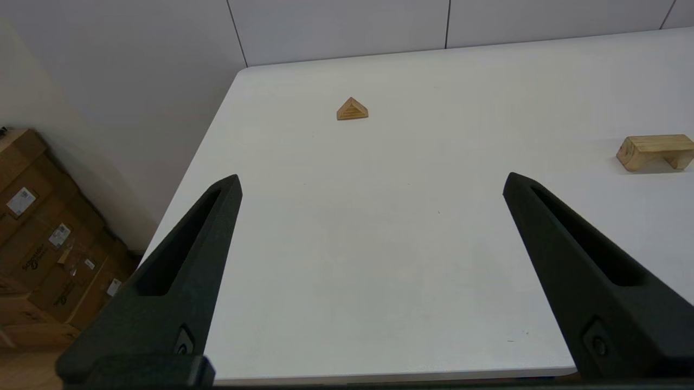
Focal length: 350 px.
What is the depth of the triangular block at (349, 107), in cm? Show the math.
Actual span: about 3.9 cm
Edges: (338, 109), (364, 106)
Apparent span = sqrt((364 - 338)^2 + (109 - 106)^2) = 26 px
Distance = focal length * actual span / apparent span = 350 * 3.9 / 26 = 52.5 cm
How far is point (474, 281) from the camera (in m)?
0.32
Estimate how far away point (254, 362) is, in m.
0.28
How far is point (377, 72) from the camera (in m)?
0.64
